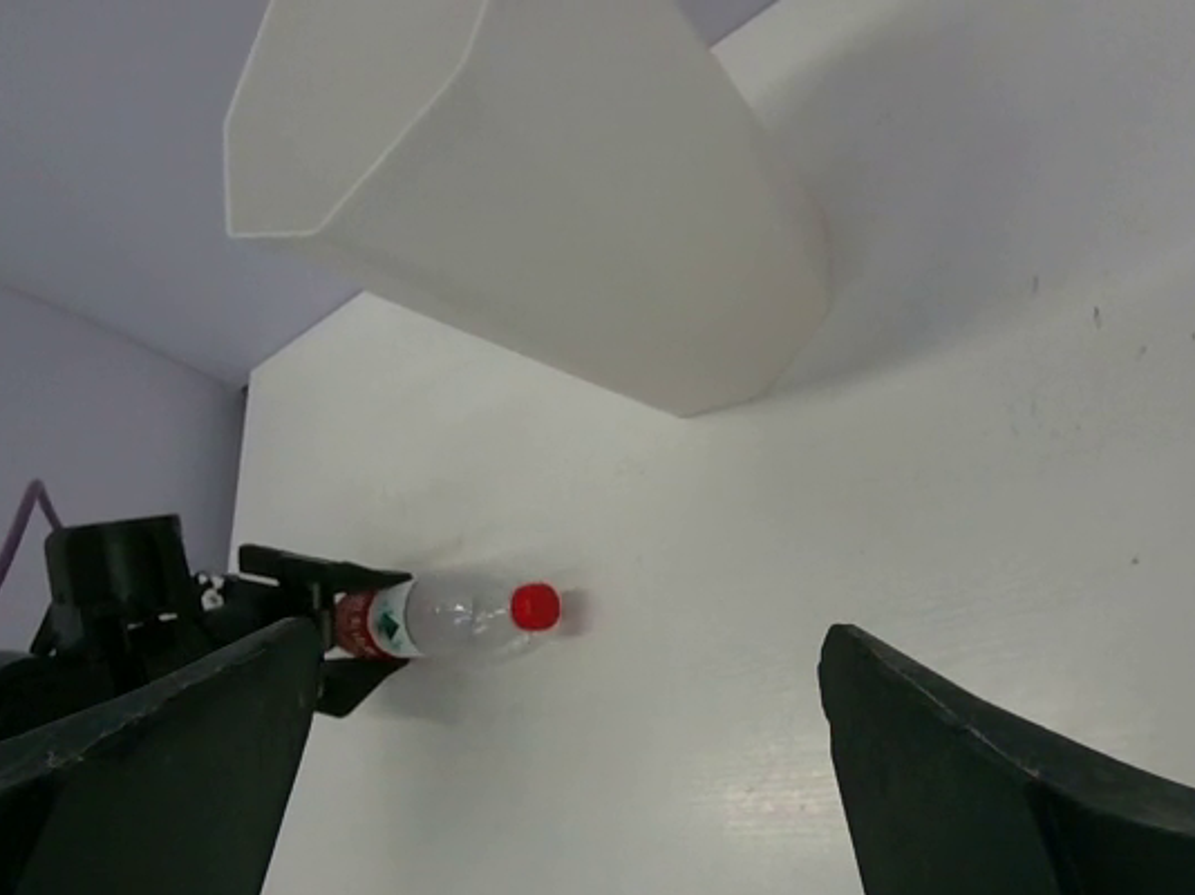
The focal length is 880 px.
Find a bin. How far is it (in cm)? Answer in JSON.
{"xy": [535, 202], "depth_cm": 34.6}
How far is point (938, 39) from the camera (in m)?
0.511
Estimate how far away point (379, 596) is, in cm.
61.6
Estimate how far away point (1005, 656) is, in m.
0.403
